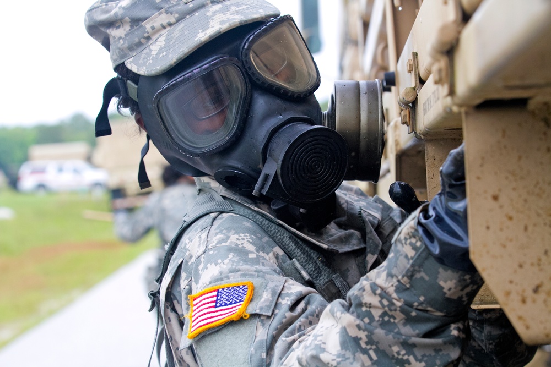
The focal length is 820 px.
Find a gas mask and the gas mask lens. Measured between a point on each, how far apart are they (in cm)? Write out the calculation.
Gas mask: pixel (264, 119), depth ≈ 84.7 cm
Gas mask lens: pixel (204, 107), depth ≈ 86.4 cm
Offset in the image plane ≈ 6.5 cm
Depth offset = 86.4 - 84.7 = 1.7 cm
Total distance = √(offset in the image plane² + depth offset²) = √(6.5² + 1.7²) = 6.7 cm
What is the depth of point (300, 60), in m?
0.915
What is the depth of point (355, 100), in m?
0.882
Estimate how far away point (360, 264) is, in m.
0.871
